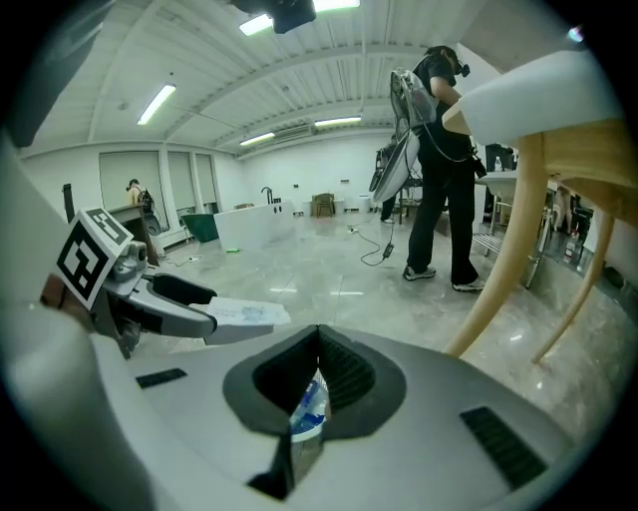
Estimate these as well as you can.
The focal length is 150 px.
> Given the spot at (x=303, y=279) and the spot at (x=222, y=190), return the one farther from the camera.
The spot at (x=222, y=190)
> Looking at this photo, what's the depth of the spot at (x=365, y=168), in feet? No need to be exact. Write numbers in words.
Fourteen feet
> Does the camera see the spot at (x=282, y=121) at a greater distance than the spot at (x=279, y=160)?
No
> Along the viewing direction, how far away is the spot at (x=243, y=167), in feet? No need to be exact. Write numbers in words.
Seventeen feet
